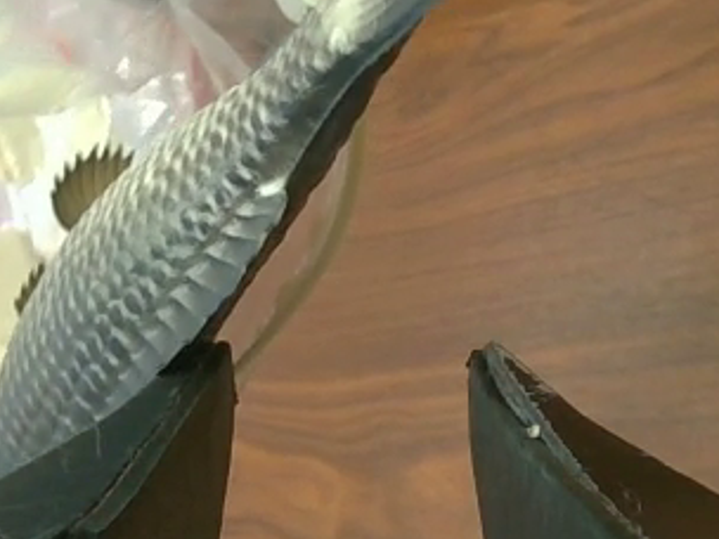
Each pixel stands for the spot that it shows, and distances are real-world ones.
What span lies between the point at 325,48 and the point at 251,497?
439mm

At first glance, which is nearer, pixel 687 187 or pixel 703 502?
pixel 703 502

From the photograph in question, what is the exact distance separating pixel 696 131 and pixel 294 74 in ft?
0.769

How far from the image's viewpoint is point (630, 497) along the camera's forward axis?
0.085 m

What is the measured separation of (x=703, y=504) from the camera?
8.4 cm

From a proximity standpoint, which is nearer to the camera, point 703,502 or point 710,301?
point 703,502

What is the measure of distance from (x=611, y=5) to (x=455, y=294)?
134 mm

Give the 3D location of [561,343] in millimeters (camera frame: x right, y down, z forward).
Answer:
(76, 28, 350)

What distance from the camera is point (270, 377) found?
1.698 ft

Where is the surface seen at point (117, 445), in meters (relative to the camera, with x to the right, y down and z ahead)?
(-0.026, 0.019, 0.100)

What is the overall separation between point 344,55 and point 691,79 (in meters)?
0.241

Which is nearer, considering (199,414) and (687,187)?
(199,414)

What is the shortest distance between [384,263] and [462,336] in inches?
2.67

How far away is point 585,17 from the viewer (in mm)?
360

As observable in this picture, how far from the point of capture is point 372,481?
433mm

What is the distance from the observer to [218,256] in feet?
0.407

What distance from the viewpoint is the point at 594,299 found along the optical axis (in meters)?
0.340

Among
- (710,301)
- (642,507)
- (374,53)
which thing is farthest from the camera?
(710,301)

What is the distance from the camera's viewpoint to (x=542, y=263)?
0.364 metres

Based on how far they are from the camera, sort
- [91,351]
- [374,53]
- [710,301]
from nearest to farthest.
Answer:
[374,53]
[91,351]
[710,301]

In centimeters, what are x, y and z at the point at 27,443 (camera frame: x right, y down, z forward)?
(-5.2, 2.7, 14.6)

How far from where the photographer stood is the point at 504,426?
11.4 cm

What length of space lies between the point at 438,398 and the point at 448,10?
178 mm
